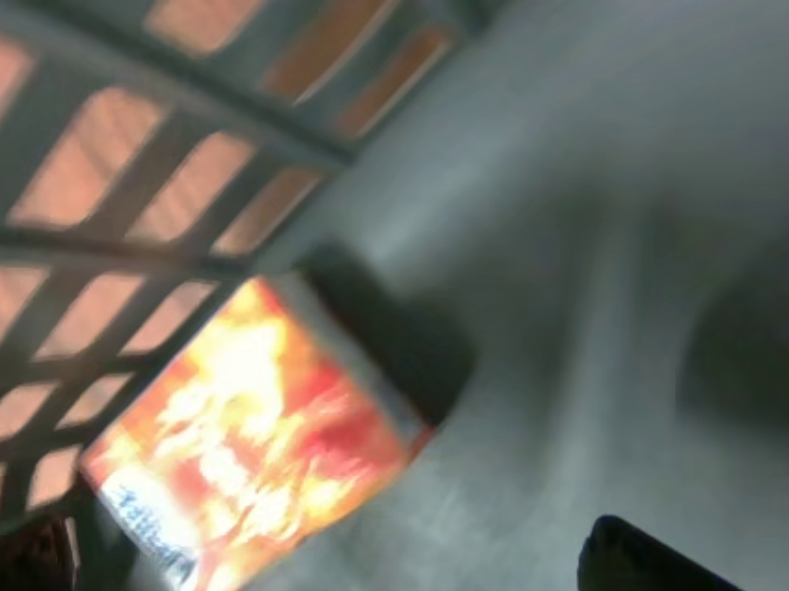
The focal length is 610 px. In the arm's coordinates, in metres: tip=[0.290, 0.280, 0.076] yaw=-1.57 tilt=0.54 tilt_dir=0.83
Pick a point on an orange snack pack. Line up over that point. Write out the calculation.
Orange snack pack: pixel (270, 430)
Spot straight below the gripper: (380, 486)
Offset right in the image ≈ -0.024 m
Offset up in the image ≈ 0.009 m
Image right, in the arm's axes = (cos(yaw), sin(yaw)) = (cos(-1.57), sin(-1.57)) = (0.001, -1.000)
Image up, in the arm's axes = (-sin(yaw), cos(yaw)) = (1.000, 0.001)
Move = offset right × image right + offset up × image up = -0.024 × (0.001, -1.000) + 0.009 × (1.000, 0.001) = (0.009, 0.024) m
Goal = tip + move = (0.290, 0.280) + (0.009, 0.024) = (0.299, 0.304) m
Distance to move = √(0.009² + 0.024²) = 0.026 m
Lined up before the move (within 0.02 m)? 0.026 ≥ 0.02, so no
